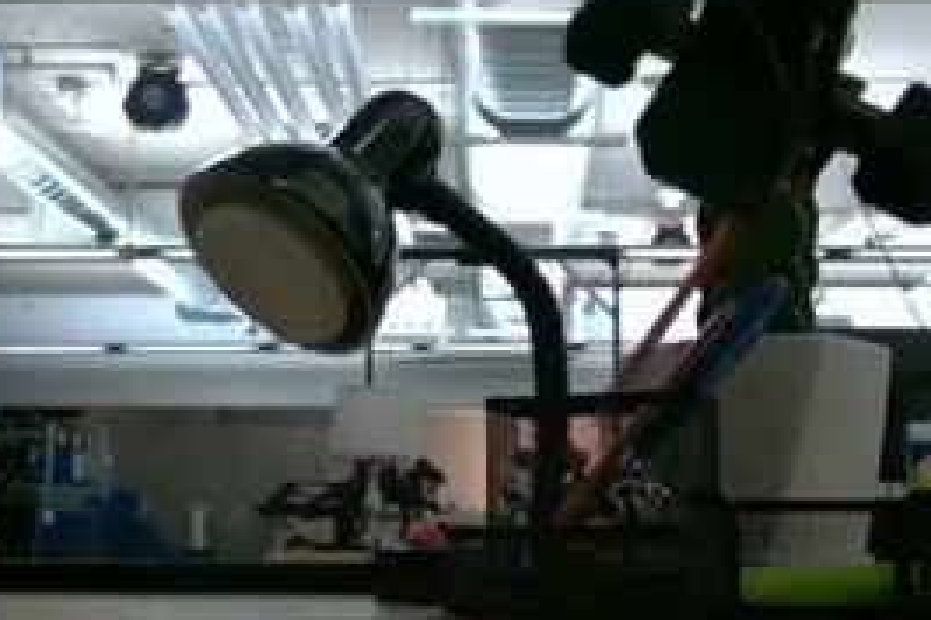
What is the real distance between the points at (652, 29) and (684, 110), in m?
0.073
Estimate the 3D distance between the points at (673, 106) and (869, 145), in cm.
8.4
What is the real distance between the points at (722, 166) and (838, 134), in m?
0.074
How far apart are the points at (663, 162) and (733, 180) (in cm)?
3.0
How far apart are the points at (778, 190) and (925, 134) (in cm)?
7.6
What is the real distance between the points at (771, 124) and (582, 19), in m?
0.120
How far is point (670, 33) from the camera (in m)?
0.515
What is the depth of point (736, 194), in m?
0.451
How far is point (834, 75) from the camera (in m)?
0.480
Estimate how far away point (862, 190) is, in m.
0.478
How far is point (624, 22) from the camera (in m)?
0.511
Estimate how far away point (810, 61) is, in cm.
45.1
